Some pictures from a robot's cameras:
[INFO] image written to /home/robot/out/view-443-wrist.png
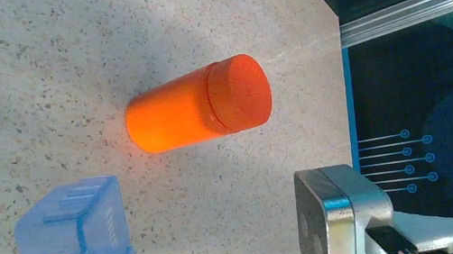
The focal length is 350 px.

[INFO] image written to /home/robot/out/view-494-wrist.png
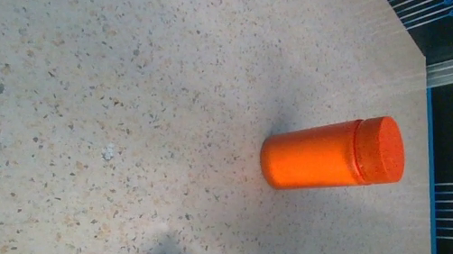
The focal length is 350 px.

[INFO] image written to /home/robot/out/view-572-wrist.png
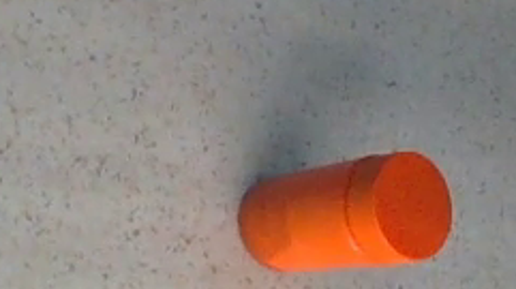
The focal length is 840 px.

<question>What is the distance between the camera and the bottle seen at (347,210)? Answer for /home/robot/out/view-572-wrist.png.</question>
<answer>37.9 centimeters</answer>
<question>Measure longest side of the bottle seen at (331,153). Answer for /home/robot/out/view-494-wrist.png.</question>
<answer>11.7 centimeters</answer>
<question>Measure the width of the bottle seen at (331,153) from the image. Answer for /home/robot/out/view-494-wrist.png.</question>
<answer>4.9 centimeters</answer>
